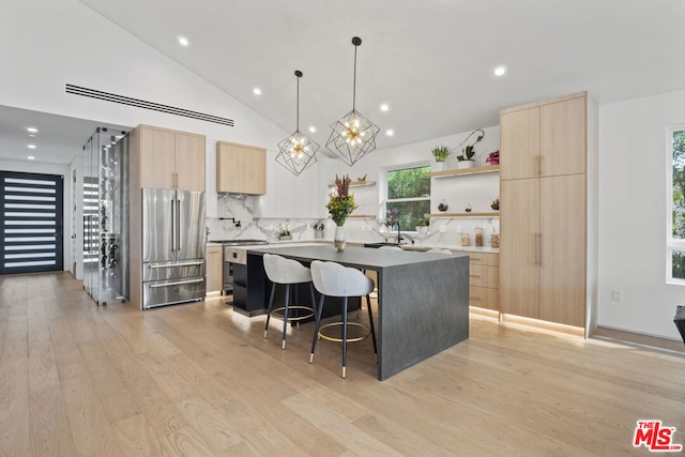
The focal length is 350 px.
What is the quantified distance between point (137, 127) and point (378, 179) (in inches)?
153

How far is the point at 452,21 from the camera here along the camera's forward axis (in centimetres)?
347

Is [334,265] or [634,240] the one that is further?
[634,240]

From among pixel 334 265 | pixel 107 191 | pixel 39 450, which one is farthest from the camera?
pixel 107 191

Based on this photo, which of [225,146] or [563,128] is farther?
[225,146]

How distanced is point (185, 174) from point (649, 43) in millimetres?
5559

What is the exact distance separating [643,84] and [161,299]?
6.30m

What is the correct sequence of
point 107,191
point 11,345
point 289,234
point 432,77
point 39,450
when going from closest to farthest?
point 39,450
point 11,345
point 432,77
point 107,191
point 289,234

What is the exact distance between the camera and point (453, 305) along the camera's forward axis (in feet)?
11.2

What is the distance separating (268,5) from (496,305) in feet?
14.6

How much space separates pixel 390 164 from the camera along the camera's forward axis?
6.29 meters

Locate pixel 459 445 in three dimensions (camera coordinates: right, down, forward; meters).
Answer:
(0.62, 1.15, 1.87)

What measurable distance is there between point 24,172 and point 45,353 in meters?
6.90

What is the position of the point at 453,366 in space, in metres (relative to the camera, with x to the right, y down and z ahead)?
(0.92, 1.14, 2.92)

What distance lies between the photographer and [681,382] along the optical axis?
2.63 meters

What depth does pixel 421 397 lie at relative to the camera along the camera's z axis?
2383 mm

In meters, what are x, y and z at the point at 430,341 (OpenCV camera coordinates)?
(0.78, 1.01, 3.13)

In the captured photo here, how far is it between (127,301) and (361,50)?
15.9 ft

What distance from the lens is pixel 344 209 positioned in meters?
3.68

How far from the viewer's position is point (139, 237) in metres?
4.86

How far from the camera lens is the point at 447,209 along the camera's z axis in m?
5.43

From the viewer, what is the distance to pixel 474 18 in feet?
11.1

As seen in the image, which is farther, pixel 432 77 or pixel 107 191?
pixel 107 191
